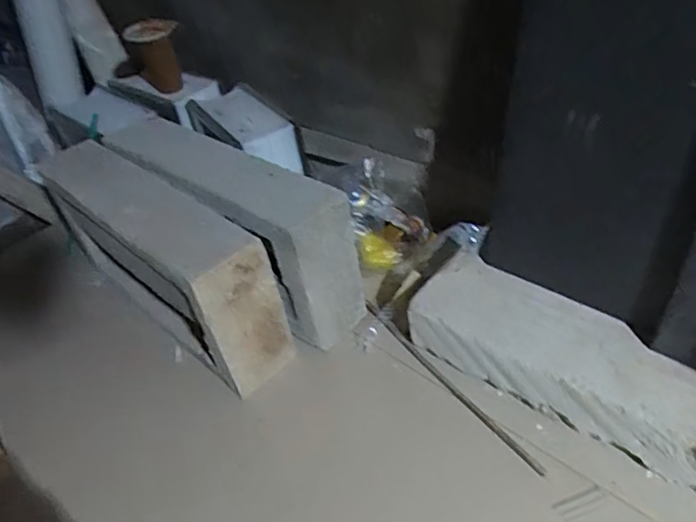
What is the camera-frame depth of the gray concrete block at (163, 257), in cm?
69.6
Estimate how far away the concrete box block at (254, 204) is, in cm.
72.2
